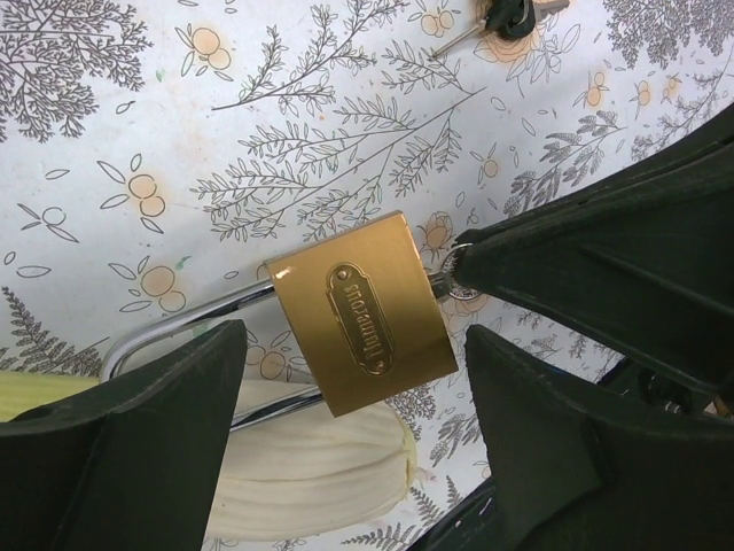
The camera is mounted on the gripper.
**Question:** Measure how far the white vegetable located at (x=304, y=473) is from the gripper's fingertips. Measure in cm. Answer in a sentence.
**Answer:** From the fingertips, the distance to the white vegetable located at (x=304, y=473) comes to 6.1 centimeters.

**Question:** How far are the pincers' tips from the brass padlock located at (x=356, y=292) (cm)? Answer in a sentence.
**Answer:** The brass padlock located at (x=356, y=292) sits 1.9 centimeters from the gripper's fingertips.

